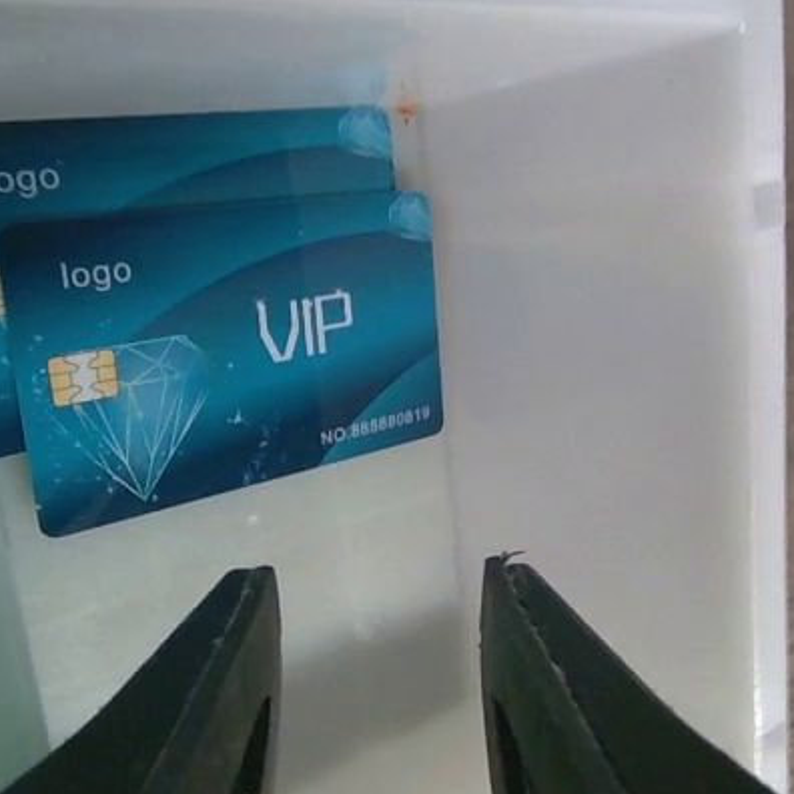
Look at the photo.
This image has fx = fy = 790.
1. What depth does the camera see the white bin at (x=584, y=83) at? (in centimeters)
Roughly 13.0 cm
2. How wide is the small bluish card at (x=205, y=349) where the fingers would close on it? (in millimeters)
Roughly 54 mm
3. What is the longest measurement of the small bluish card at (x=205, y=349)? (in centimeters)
Roughly 8.4 cm
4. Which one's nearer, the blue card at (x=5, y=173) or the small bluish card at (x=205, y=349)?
The blue card
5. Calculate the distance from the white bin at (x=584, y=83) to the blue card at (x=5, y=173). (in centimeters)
Roughly 9.5 cm
